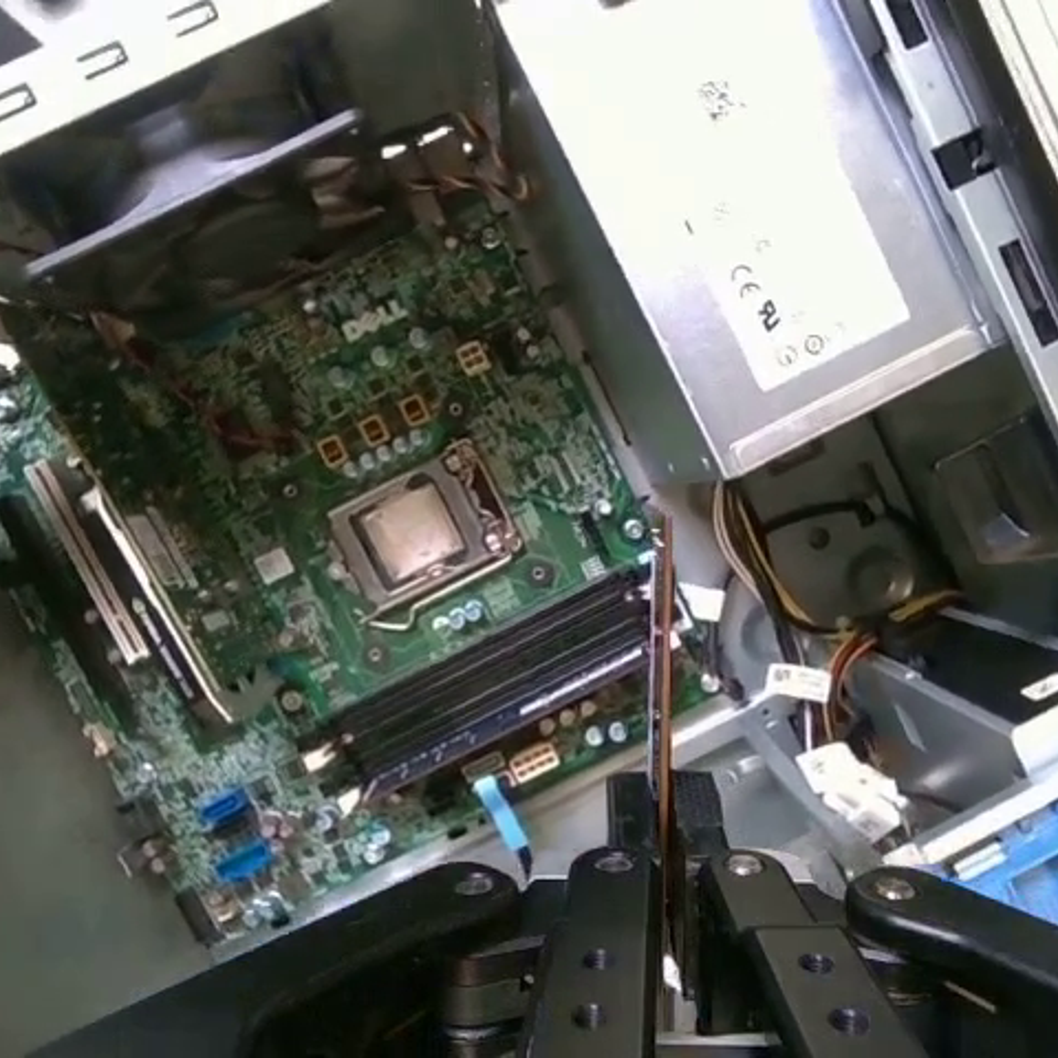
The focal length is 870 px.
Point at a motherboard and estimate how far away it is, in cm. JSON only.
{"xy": [316, 545], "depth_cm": 35.5}
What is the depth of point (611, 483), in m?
0.361
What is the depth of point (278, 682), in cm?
34.2
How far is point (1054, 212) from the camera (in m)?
0.206
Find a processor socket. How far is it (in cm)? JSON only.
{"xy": [428, 530], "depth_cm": 35.3}
